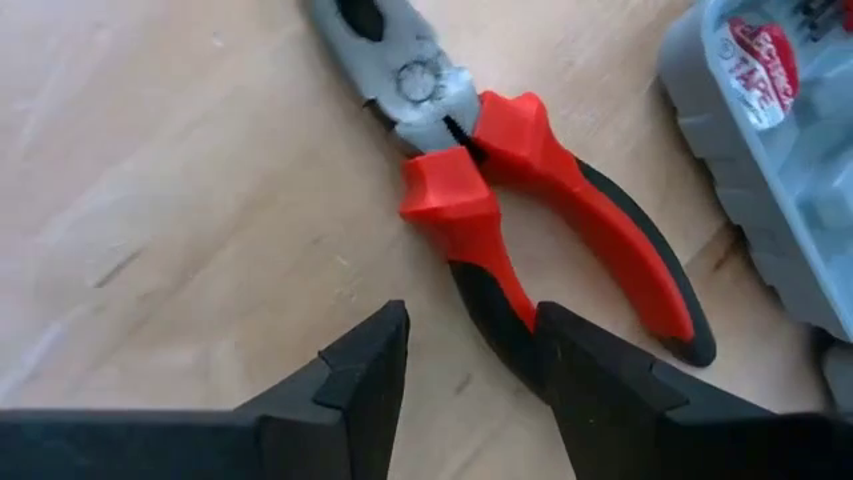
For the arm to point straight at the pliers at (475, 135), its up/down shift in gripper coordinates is 1.8 inches up.
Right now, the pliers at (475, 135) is 1.8 inches from the gripper tips.
